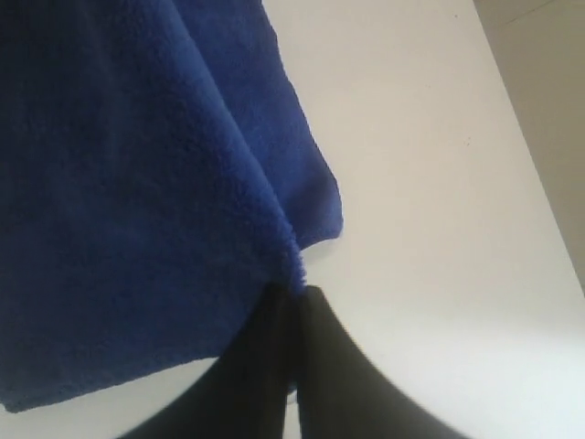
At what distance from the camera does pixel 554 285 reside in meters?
0.44

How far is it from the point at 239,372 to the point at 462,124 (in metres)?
0.37

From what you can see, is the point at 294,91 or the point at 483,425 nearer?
the point at 294,91

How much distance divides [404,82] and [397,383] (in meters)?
0.23

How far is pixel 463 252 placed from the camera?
369 millimetres

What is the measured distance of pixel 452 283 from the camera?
1.162 feet

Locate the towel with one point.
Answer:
(129, 202)

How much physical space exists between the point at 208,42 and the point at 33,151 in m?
0.12

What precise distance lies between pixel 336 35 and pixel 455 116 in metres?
0.14

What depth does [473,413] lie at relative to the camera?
1.118 feet

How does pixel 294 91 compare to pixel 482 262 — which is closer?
pixel 294 91

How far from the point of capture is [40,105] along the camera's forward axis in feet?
0.60

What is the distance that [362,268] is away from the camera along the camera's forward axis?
12.01 inches

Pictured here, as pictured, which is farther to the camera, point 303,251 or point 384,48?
point 384,48

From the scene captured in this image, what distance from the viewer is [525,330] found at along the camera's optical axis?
396 mm

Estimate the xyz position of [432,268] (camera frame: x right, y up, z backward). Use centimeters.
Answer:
(10.8, -5.2, -34.4)

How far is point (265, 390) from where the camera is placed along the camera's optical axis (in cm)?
7.1

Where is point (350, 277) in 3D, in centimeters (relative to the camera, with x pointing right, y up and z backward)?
(3.9, -5.2, -29.7)
